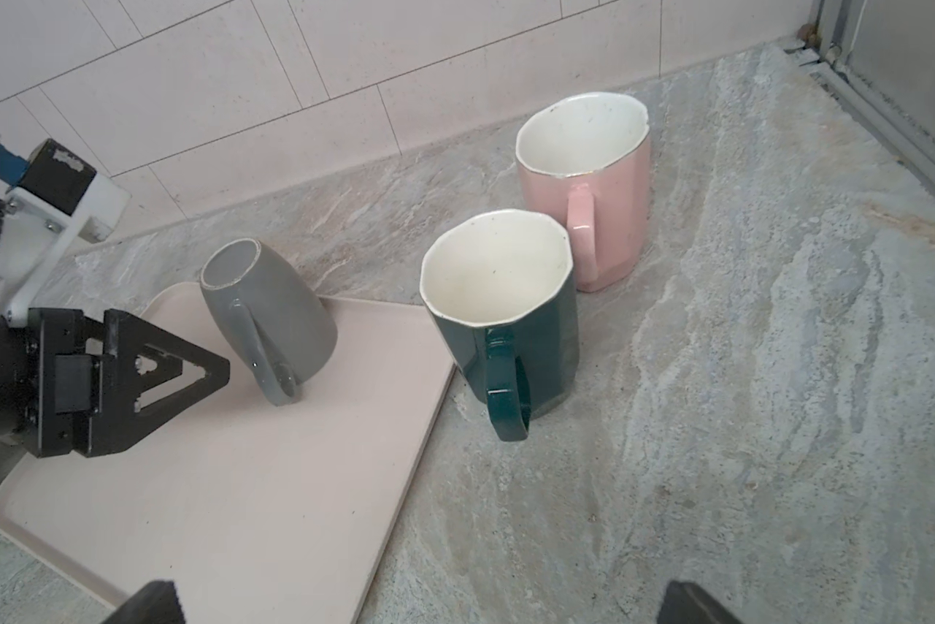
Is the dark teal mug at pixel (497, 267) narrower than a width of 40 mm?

No.

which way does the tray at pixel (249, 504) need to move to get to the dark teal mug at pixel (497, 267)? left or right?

Right.

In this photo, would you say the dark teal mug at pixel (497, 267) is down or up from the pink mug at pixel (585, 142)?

Down.

